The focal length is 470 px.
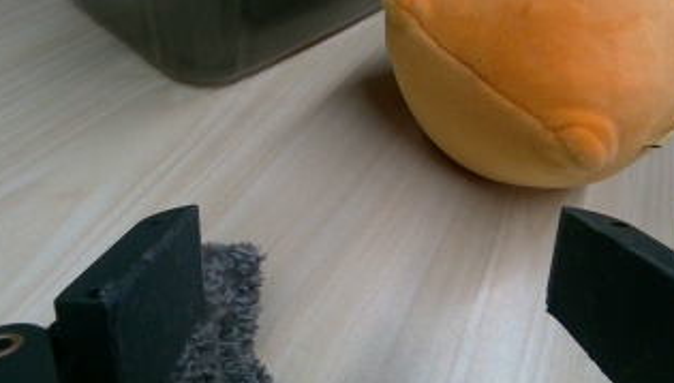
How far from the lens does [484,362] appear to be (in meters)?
0.167

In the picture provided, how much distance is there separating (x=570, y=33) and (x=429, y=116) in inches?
2.45

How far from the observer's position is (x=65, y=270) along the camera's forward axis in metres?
0.161

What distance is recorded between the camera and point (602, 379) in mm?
171

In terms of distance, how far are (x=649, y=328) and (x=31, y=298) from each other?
0.172 metres

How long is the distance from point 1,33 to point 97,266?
229mm

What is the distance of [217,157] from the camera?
207 millimetres

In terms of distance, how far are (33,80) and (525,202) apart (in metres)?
0.240

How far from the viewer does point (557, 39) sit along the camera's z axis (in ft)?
0.529

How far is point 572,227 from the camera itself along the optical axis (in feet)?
0.303

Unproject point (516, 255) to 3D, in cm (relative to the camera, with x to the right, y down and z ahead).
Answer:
(7.8, 2.8, 20.1)

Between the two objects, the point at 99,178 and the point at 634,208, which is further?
the point at 634,208

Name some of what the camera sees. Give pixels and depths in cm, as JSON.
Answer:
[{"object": "orange plush toy", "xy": [544, 50], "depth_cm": 16.2}]

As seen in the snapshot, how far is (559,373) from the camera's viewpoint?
16.9 centimetres

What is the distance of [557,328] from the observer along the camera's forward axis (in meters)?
0.181

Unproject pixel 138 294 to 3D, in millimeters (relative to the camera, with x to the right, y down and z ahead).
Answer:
(-30, 15, 69)

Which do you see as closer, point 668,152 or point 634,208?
point 634,208

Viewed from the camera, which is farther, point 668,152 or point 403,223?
point 668,152
